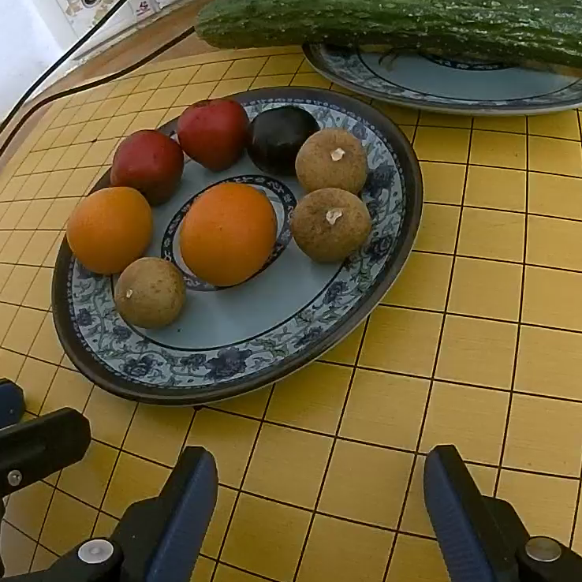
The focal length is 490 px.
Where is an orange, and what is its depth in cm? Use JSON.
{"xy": [227, 234], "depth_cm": 14.5}
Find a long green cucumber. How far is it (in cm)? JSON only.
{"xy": [460, 6], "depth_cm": 15.1}
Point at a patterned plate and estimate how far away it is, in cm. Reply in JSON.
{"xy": [402, 77], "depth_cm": 20.0}
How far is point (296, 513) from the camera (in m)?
0.129
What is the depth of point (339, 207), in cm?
14.4
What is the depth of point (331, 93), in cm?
18.7
